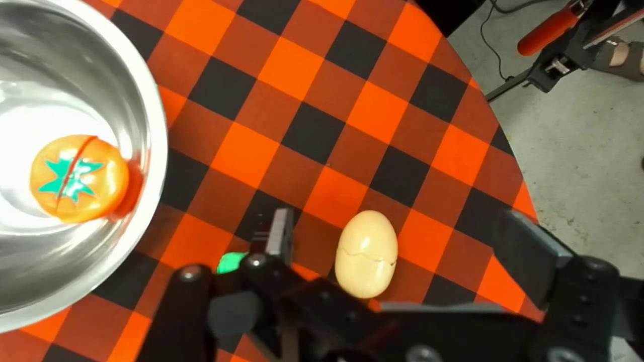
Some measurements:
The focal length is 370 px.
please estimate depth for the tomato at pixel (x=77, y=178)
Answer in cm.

24.1cm

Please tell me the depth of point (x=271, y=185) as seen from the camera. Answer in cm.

30.2cm

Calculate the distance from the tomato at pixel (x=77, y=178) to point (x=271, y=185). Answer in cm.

13.3cm

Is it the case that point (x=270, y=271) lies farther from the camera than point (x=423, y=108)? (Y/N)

N

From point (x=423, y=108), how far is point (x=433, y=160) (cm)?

4.6cm

